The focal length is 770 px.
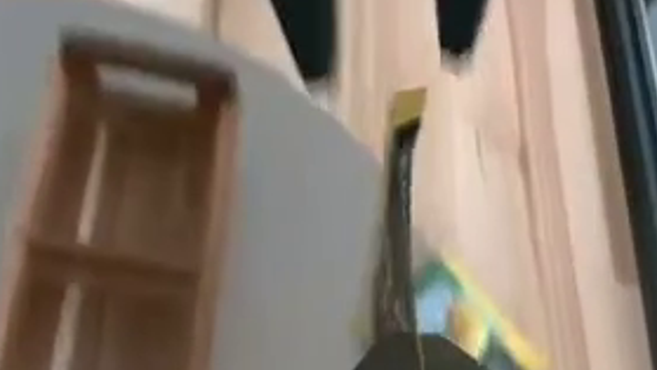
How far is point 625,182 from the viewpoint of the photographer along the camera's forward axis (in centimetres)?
44.3

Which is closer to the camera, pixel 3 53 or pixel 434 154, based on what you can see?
pixel 3 53

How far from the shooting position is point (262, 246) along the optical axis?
0.355 meters

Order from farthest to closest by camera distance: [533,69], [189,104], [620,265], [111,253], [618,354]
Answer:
[533,69], [620,265], [618,354], [189,104], [111,253]

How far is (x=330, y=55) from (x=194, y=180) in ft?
0.706

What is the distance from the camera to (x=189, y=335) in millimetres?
287

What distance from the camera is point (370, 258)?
36.9cm

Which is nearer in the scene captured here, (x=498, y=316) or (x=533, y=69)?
(x=498, y=316)

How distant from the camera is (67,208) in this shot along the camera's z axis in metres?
0.323

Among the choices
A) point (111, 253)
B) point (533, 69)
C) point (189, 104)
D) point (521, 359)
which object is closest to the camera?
point (111, 253)

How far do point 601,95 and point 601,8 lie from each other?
6.7cm

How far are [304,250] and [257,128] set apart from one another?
6.7 centimetres

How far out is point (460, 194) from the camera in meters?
0.403

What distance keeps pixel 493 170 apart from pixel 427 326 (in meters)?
0.106

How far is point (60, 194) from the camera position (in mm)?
318

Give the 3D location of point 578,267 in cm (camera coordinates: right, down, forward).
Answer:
(13.4, 4.4, 40.5)

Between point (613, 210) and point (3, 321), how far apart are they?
32.3cm

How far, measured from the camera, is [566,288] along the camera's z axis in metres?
0.397

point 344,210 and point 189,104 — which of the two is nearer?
point 189,104

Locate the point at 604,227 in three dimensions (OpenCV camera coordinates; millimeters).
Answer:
(154, 24, 423)

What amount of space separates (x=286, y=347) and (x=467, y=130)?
165 mm

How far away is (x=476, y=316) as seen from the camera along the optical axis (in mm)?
366

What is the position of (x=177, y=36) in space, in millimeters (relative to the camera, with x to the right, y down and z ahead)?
(-76, -74, 392)
